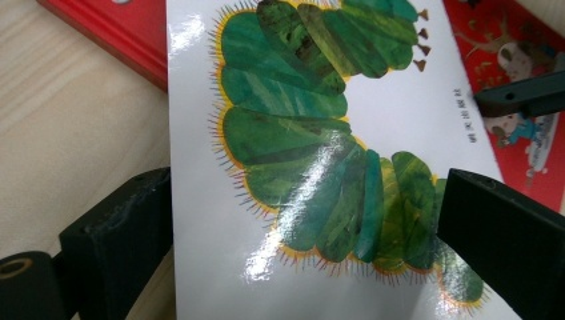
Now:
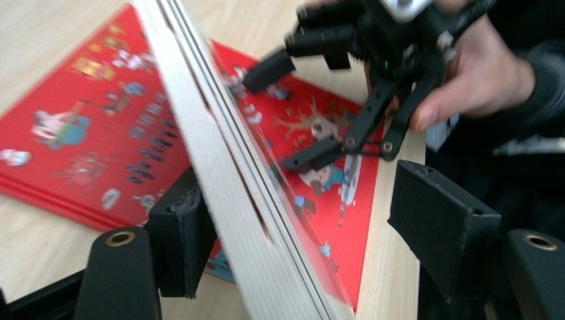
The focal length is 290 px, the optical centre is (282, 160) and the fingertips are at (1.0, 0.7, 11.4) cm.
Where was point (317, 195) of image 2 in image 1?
[500, 146]
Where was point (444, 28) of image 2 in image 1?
out of view
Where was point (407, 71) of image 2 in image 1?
out of view
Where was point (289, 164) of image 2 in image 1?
[495, 97]
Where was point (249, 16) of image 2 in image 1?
out of view
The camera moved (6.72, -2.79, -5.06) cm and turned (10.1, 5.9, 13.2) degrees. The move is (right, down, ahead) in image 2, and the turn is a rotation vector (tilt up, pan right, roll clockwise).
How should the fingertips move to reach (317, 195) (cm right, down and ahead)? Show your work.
In image 1: (500, 146)
Lens distortion: small
Corrected for the turn = (500, 146) rotated by (-10.1, -5.9, -13.2) degrees = (453, 153)
Shift in x = 453 - 317 = 136 px
Pixels from centre = 453 - 282 = 171 px
Depth = (focal length · move right - pixels from centre · move ahead) / shift = (290 · 6.72 - 171 · (-5.06)) / 136 = (1948.8 - (-865.26)) / 136 = 2814.06 / 136 = 20.7 cm
Right of the camera = (x - centre x) · depth / focal length = (317 - 282) · 20.7 / 290 = 2.5 cm
Down from the camera = (y - centre y) · depth / focal length = (195 - 160) · 20.7 / 290 = 2.5 cm
From the fingertips = (right, down, depth) - fingertips = (2.5, 2.5, 20.7) - (1.0, 0.7, 11.4) = (1.5, 1.8, 9.3) cm
Would the fingertips close on that exact spot? no
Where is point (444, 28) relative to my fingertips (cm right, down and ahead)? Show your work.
In image 1: out of view, so can't triangulate
Estimated depth ≈ 15.1 cm
Right of the camera = (x - centre x) · depth / focal length = (444 - 282) · 15.1 / 290 = 8.4 cm
Down from the camera = (y - centre y) · depth / focal length = (28 - 160) · 15.1 / 290 = -6.9 cm
From the fingertips = (right, down, depth) - fingertips = (8.4, -6.9, 15.1) - (1.0, 0.7, 11.4) = (7.4, -7.6, 3.7) cm
Would the fingertips close on that exact spot? no
